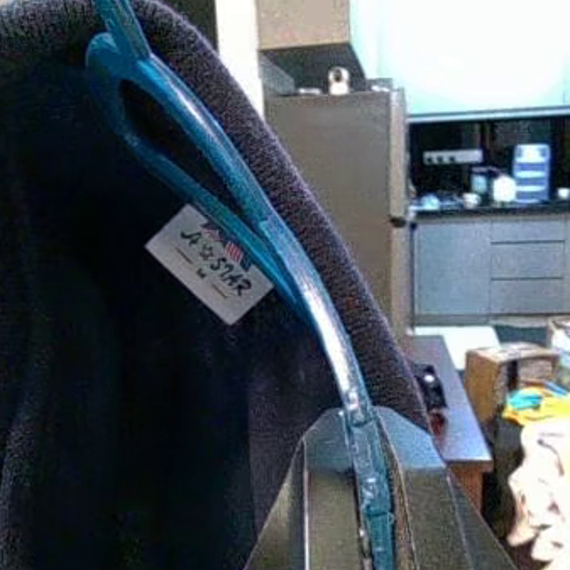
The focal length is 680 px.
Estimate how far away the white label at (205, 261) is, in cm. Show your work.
Physical span ≈ 2.3 cm
Opposite edges: (166, 224), (253, 305)
Span in the image = sqrt((253 - 166)^2 + (305 - 224)^2) = 119 px
Distance from the camera = focal length * physical span / span in the image = 680 * 2.3 / 119 = 13.1 cm
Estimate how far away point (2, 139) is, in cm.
12.1
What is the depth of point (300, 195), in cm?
12.4
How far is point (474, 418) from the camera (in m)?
1.010
